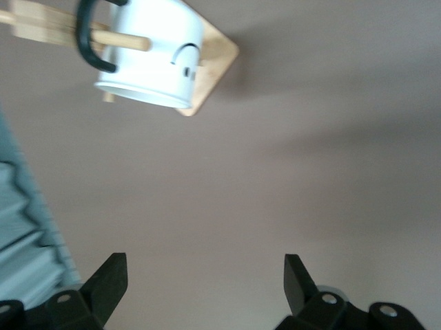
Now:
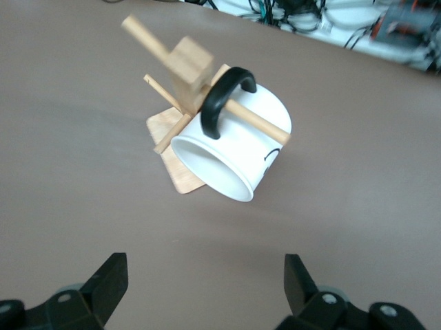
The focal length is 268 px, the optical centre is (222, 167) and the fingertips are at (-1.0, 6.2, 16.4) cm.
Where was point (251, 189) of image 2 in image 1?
[181, 99]
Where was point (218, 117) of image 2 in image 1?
[105, 51]
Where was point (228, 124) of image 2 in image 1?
[119, 52]
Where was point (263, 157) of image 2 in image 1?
[170, 63]
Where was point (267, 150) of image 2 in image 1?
[170, 54]
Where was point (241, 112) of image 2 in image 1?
[106, 39]
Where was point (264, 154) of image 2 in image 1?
[169, 59]
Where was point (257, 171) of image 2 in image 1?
[174, 80]
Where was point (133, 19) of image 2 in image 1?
out of view
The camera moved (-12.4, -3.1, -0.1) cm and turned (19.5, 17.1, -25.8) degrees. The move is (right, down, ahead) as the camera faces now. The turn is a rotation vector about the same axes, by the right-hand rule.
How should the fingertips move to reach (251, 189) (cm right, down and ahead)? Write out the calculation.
In image 1: (181, 99)
Lens distortion: small
With the camera's turn undone = (181, 99) rotated by (-19.5, -17.1, 25.8) degrees = (114, 158)
Disparity in x = 114 − 251 = -137 px
Pixels from centre = 114 − 222 = -108 px
Depth = (focal length × move right − pixels from centre × move ahead) ÷ disparity = (268 × (-12.4) − (-108) × (-0.1)) ÷ (-137) = (-3323.2 − 10.8) ÷ (-137) = -3334 ÷ (-137) = 24.3 cm
Right of the camera = (x − centre x) × depth ÷ focal length = (251 − 222) × 24.3 ÷ 268 = 2.6 cm
Down from the camera = (y − centre y) × depth ÷ focal length = (189 − 167) × 24.3 ÷ 268 = 2.0 cm
From the fingertips = (right, down, depth) − fingertips = (2.6, 2.0, 24.3) − (-1.0, 6.2, 16.4) = (3.6, -4.2, 7.9) cm
Between the fingers? no
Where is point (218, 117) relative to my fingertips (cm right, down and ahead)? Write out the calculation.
In image 1: (105, 51)
Lens distortion: small
With the camera's turn undone = (105, 51) rotated by (-19.5, -17.1, 25.8) degrees = (67, 80)
Disparity in x = 67 − 218 = -151 px
Pixels from centre = 67 − 222 = -155 px
Depth = (focal length × move right − pixels from centre × move ahead) ÷ disparity = (268 × (-12.4) − (-155) × (-0.1)) ÷ (-151) = (-3323.2 − 15.5) ÷ (-151) = -3338.7 ÷ (-151) = 22.1 cm
Right of the camera = (x − centre x) × depth ÷ focal length = (218 − 222) × 22.1 ÷ 268 = -0.3 cm
Down from the camera = (y − centre y) × depth ÷ focal length = (117 − 167) × 22.1 ÷ 268 = -4.1 cm
From the fingertips = (right, down, depth) − fingertips = (-0.3, -4.1, 22.1) − (-1.0, 6.2, 16.4) = (0.7, -10.3, 5.7) cm
Between the fingers? no
